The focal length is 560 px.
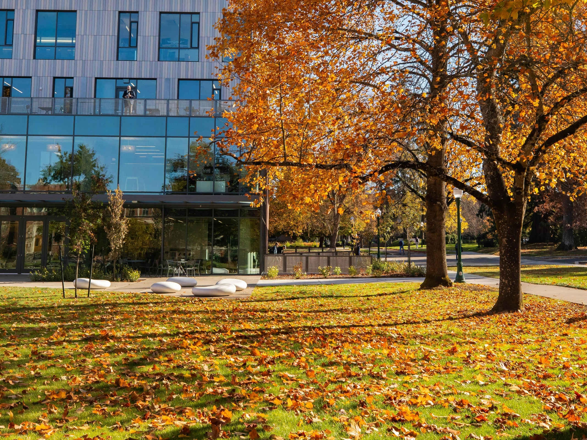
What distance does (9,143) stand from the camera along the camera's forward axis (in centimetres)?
2657

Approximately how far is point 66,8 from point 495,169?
27436 millimetres

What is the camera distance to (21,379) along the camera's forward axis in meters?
6.07

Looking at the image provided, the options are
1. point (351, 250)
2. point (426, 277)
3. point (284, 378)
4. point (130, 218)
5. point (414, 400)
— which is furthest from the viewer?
point (351, 250)

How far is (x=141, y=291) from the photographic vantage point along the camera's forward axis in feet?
59.1

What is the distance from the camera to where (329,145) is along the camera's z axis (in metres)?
14.5

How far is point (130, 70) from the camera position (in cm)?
3060

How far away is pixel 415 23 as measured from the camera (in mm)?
12959

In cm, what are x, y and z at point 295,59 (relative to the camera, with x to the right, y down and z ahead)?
(5, -372, 1297)

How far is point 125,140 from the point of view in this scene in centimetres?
2668

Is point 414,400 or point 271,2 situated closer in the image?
point 414,400

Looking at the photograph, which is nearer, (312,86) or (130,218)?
(312,86)

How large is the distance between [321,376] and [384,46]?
9.01m

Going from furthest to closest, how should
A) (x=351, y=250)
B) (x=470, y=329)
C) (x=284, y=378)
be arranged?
1. (x=351, y=250)
2. (x=470, y=329)
3. (x=284, y=378)

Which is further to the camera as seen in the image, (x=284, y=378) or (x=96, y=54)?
(x=96, y=54)

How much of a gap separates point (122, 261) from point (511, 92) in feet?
62.7

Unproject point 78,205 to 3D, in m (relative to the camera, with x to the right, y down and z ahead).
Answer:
(-5.82, -0.41, 15.47)

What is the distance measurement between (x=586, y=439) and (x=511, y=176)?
34.9ft

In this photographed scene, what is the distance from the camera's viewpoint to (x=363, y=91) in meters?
13.8

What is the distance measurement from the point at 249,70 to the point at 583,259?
98.3 feet

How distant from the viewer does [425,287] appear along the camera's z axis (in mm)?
17190

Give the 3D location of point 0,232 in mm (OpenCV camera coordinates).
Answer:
(-13733, 575, 26957)

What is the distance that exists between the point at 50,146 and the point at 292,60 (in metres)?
17.7
